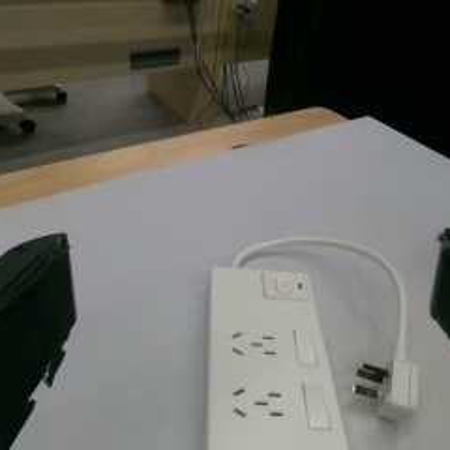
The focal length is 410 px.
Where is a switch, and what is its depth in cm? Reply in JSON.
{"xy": [319, 420], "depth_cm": 25.3}
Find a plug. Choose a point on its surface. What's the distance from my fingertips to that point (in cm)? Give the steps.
Where the fingertips would meet: pixel (244, 252), depth ≈ 11.4 cm
Plug: pixel (392, 392), depth ≈ 26.2 cm
Forward = object depth - fingertip depth = 26.2 - 11.4 = 14.8 cm
Right of the fingertips ≈ 10.9 cm
Down from the fingertips ≈ 10.1 cm
Distance = √(forward² + right² + down²) = √(14.8² + 10.9² + 10.1²) = 21.0 cm
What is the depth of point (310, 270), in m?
0.390
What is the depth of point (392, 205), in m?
0.490
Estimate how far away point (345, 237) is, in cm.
43.4
